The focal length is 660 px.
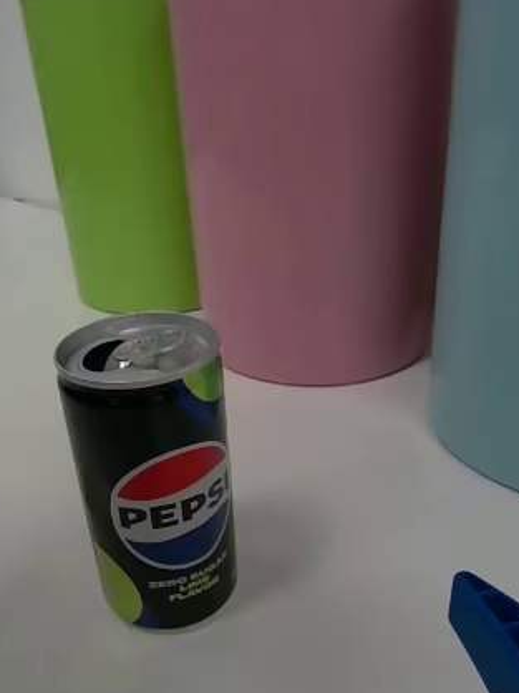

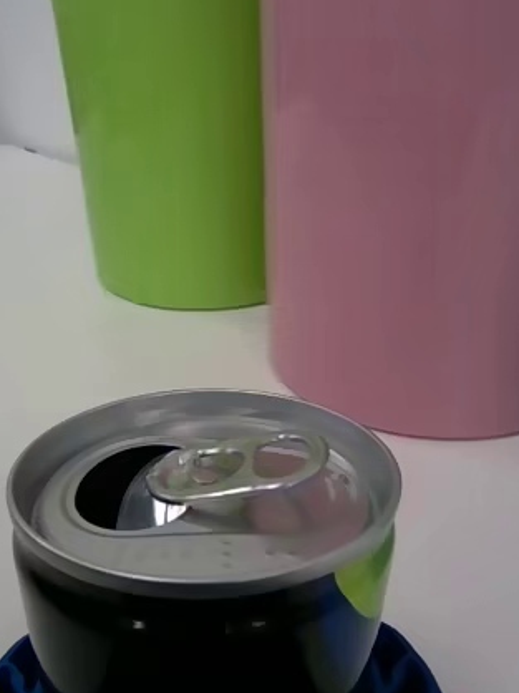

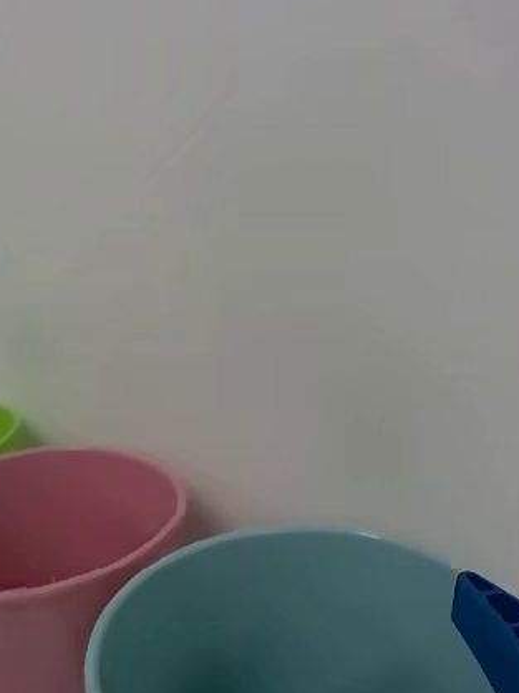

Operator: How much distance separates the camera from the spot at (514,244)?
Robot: 26.0 centimetres
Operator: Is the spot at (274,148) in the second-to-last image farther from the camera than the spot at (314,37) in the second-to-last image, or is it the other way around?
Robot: the spot at (274,148) in the second-to-last image
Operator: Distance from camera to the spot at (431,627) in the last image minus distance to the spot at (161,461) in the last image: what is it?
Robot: -12.3 centimetres
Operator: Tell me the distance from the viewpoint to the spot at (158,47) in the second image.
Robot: 30.9 centimetres
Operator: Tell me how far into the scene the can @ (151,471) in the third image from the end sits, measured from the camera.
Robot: 19.2 centimetres
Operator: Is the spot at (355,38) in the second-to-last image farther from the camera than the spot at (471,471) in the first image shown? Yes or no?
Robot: no
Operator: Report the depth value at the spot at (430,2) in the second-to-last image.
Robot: 19.7 centimetres
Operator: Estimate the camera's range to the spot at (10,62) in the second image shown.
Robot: 72.2 centimetres
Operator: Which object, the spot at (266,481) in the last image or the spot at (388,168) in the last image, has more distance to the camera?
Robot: the spot at (266,481) in the last image
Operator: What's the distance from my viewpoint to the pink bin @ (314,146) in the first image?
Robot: 32.6 centimetres
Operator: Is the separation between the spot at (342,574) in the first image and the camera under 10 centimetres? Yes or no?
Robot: no
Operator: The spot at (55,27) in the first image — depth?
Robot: 41.8 centimetres
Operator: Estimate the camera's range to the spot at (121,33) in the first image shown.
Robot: 40.8 centimetres
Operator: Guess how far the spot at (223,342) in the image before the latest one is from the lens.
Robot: 34.5 centimetres
